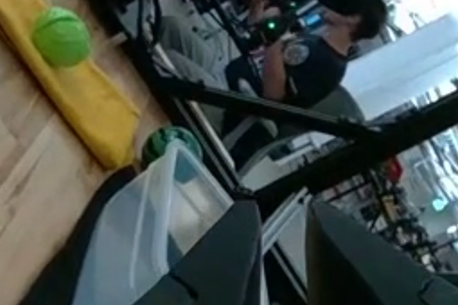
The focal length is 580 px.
If this photo were rotated 90 degrees counterclockwise, would the green ball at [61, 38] end up nearer the bottom or top? Answer: Bottom.
After the wrist spins the camera 360 degrees about its viewing axis, where does the green ball appear, left or right? Answer: Left.
